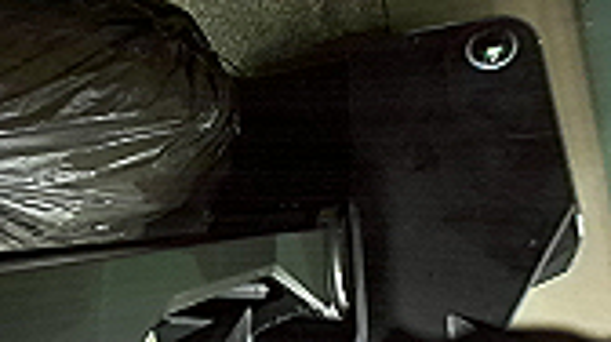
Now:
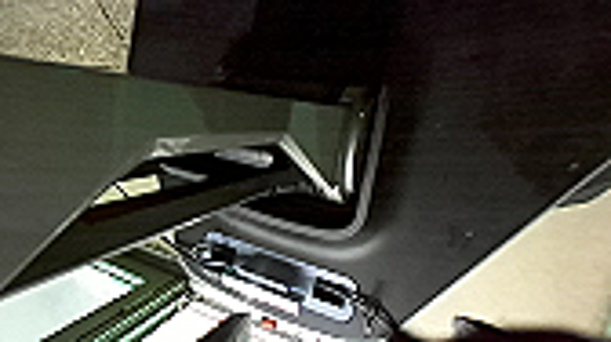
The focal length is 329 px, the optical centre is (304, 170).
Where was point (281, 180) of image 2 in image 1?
[280, 308]
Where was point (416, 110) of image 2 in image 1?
[385, 219]
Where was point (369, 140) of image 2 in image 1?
[351, 253]
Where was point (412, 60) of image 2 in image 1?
[370, 177]
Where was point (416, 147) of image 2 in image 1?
[395, 251]
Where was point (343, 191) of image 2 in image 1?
[339, 307]
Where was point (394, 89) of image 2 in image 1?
[362, 204]
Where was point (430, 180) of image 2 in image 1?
[417, 279]
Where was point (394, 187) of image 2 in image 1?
[386, 293]
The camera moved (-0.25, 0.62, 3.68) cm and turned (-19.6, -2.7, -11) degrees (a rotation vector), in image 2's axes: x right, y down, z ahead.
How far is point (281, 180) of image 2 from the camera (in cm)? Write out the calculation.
Same point in image 1: (280, 308)
Lens distortion: small
With the camera's turn undone = (280, 308) rotated by (19.6, 2.7, 11) degrees = (283, 184)
Shift in y = 184 − 180 = 4 px, too small to triangulate
Depth by eye ≈ 25.8 cm
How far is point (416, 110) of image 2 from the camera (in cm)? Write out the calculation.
Same point in image 1: (385, 219)
Lens distortion: small
With the camera's turn undone = (385, 219) rotated by (19.6, 2.7, 11) degrees = (402, 122)
Shift in x = 402 − 416 = -14 px
Pixels from centre = 402 − 304 = 98 px
Depth = (focal length × move right − pixels from centre × move ahead) / shift = (329 × (-0.25) − 98 × 3.68) / (-14) = (-82.25 − 360.64) / (-14) = -442.89 / (-14) = 31.6 cm
